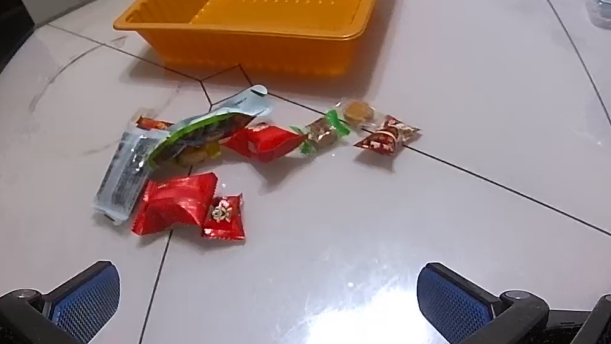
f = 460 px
Would the red packet at pixel <178, 201> make it through a 69 mm-wide passage? (yes/no) Answer: Yes.
